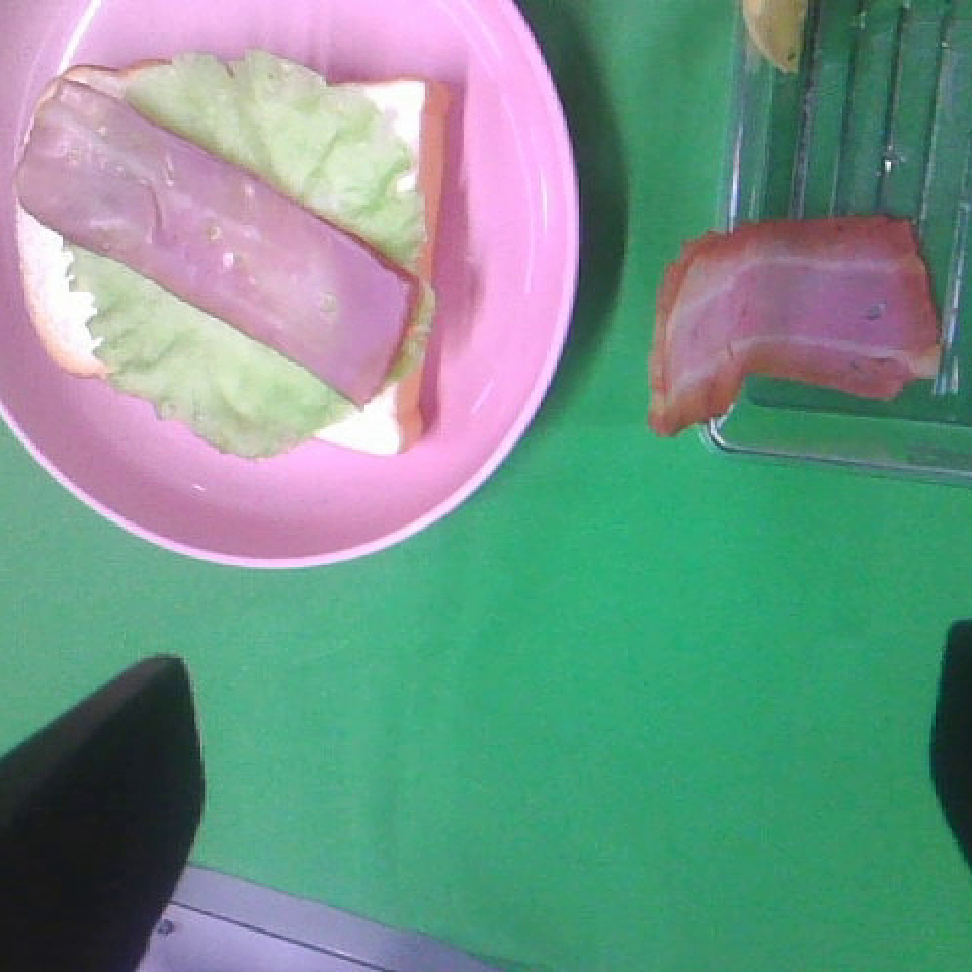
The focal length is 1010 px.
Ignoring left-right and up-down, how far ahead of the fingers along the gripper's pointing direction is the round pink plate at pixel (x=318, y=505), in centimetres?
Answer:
19.5 cm.
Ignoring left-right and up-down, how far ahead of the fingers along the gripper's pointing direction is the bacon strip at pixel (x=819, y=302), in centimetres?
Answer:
17.7 cm.
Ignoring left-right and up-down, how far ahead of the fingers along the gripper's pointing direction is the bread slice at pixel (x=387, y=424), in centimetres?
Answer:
18.1 cm.
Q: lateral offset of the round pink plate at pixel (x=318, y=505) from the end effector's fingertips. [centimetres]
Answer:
Left by 6.9 cm.
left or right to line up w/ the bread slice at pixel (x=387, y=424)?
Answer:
Left.
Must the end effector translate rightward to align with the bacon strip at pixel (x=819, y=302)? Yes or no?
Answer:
Yes.
